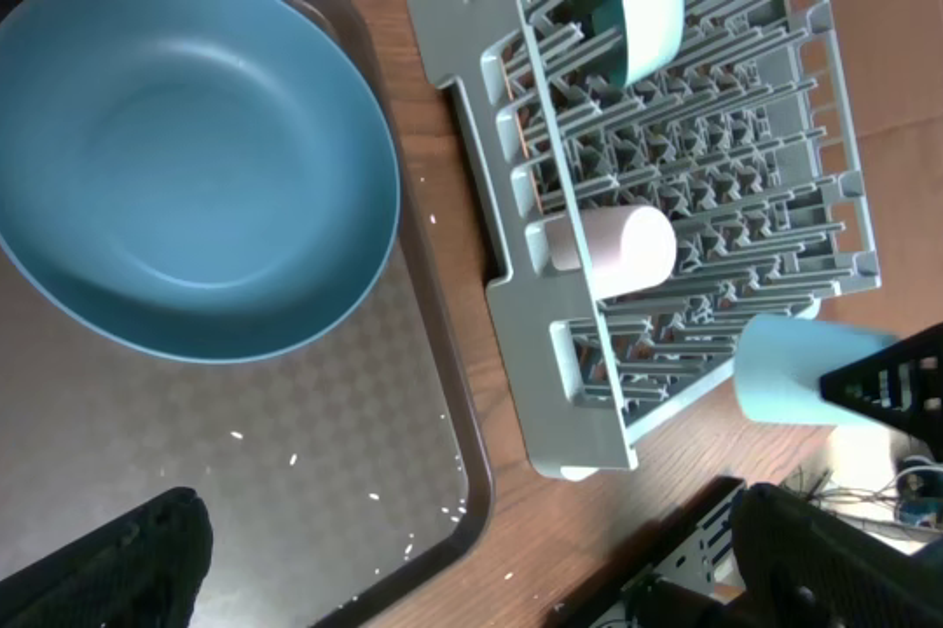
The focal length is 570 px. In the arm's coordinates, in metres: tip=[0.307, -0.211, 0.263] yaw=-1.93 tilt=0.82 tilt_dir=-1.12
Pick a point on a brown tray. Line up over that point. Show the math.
Brown tray: pixel (61, 424)
Going straight down, the gripper lands at: (170, 412)
Error right in the picture ≈ -0.050 m
Error up in the picture ≈ -0.005 m
Picture right, in the arm's axes = (cos(yaw), sin(yaw)) = (cos(-1.93), sin(-1.93)) = (-0.352, -0.936)
Picture up, in the arm's axes = (-sin(yaw), cos(yaw)) = (0.936, -0.352)
Move = error right × picture right + error up × picture up = -0.050 × (-0.352, -0.936) + (-0.005) × (0.936, -0.352) = (0.013, 0.049) m
Goal = tip + move = (0.307, -0.211) + (0.013, 0.049) = (0.320, -0.162) m
Distance to move = √(0.013² + 0.049²) = 0.051 m
Lined up already (within 0.02 m)? 0.051 ≥ 0.02, so no
